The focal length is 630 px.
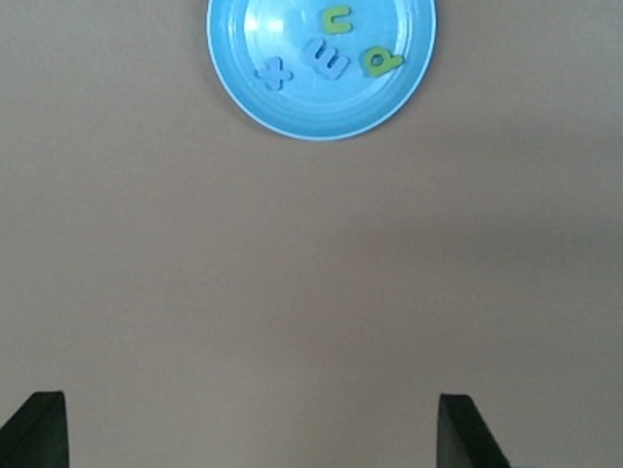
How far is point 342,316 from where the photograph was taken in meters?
0.636

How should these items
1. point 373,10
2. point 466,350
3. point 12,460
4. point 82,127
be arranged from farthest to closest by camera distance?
1. point 466,350
2. point 82,127
3. point 373,10
4. point 12,460

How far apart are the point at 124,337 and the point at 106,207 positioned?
136 millimetres

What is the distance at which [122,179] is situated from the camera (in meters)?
0.603

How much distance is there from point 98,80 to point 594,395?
0.580m

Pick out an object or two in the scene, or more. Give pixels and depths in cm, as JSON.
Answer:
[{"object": "blue plate", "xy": [321, 23], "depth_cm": 55.8}]

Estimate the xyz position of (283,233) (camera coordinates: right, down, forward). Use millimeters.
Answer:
(-27, -1, 614)

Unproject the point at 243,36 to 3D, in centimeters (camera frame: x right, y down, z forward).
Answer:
(-6.2, -17.9, 56.0)

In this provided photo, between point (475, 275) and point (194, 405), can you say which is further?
point (194, 405)

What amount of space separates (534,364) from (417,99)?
0.957ft

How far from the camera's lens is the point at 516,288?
0.626 m

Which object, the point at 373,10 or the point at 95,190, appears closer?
the point at 373,10

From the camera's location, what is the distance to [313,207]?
0.607 meters

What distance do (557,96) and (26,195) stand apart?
20.24 inches

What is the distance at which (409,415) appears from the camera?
2.176 ft

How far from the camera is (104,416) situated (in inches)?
26.35

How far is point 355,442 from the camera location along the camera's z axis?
67.3cm

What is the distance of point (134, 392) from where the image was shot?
66.1 centimetres
